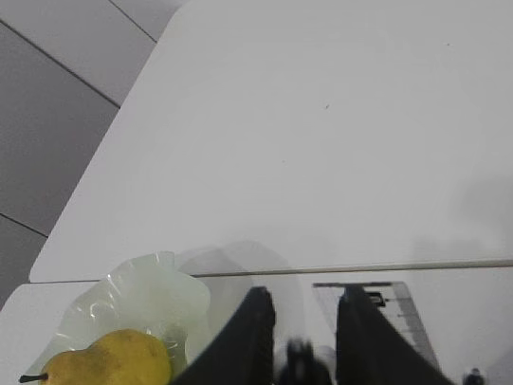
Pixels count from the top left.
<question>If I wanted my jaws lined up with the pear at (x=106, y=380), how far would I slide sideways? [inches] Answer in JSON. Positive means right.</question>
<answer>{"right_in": -5.1}</answer>
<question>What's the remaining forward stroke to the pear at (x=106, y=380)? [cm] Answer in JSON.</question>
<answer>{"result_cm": 14.5}</answer>
